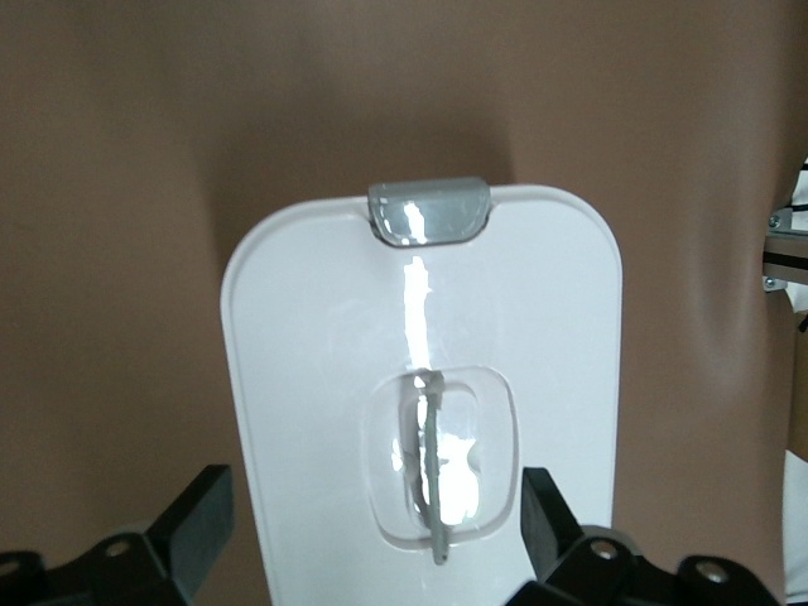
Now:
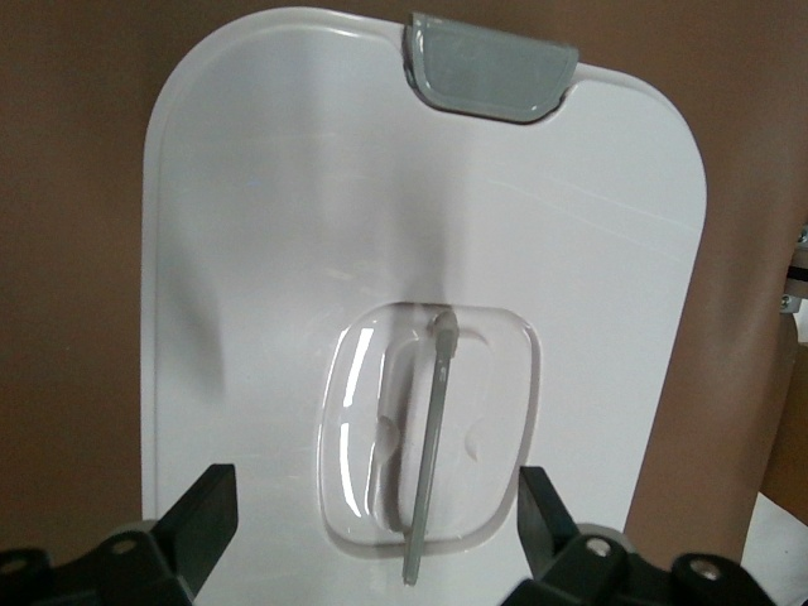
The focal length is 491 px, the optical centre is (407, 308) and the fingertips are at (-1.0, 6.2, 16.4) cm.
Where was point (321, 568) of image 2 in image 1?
[380, 559]
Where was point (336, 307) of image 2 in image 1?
[358, 386]
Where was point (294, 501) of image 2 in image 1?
[355, 514]
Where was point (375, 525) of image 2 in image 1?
[415, 526]
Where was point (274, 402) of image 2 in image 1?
[330, 453]
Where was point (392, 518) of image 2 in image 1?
[425, 519]
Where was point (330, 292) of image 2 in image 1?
[352, 377]
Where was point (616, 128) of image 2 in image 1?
[534, 226]
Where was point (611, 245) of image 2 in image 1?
[547, 304]
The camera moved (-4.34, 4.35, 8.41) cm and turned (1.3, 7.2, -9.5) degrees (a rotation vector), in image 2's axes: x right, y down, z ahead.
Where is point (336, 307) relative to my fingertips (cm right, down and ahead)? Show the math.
Match in image 1: (358, 386)
Lens distortion: small
Without the rotation = (358, 386) rotated by (-1.3, -7.2, 9.5) degrees = (281, 385)
Disparity in y = 385 − 307 = 78 px
Pixels from centre = 385 − 308 = 77 px
Depth = (focal length × move down − pixels from centre × move ahead) / disparity = (491 × 4.35 − 77 × 8.41) / 78 = (2135.85 − 647.57) / 78 = 1488.28 / 78 = 19.1 cm
Right of the camera = (x − centre x) × depth / focal length = (336 − 407) × 19.1 / 491 = -2.8 cm
Down from the camera = (y − centre y) × depth / focal length = (307 − 308) × 19.1 / 491 = 0.0 cm
From the fingertips = (right, down, depth) − fingertips = (-2.8, 0.0, 19.1) − (-1.0, 6.2, 16.4) = (-1.8, -6.2, 2.7) cm
Would the fingertips close on that exact spot? no
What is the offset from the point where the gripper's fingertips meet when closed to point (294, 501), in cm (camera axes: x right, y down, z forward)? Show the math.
Match in image 1: (355, 514)
Lens distortion: small
Without the rotation = (355, 514) rotated by (-1.3, -7.2, 9.5) degrees = (255, 516)
Disparity in x = 255 − 294 = -39 px
Pixels from centre = 255 − 407 = -152 px
Depth = (focal length × move right − pixels from centre × move ahead) / disparity = (491 × (-4.34) − (-152) × 8.41) / (-39) = (-2130.94 − (-1278.32)) / (-39) = -852.62 / (-39) = 21.9 cm
Right of the camera = (x − centre x) × depth / focal length = (294 − 407) × 21.9 / 491 = -5.0 cm
Down from the camera = (y − centre y) × depth / focal length = (501 − 308) × 21.9 / 491 = 8.6 cm
From the fingertips = (right, down, depth) − fingertips = (-5.0, 8.6, 21.9) − (-1.0, 6.2, 16.4) = (-4.0, 2.4, 5.5) cm
Would the fingertips close on that exact spot? no
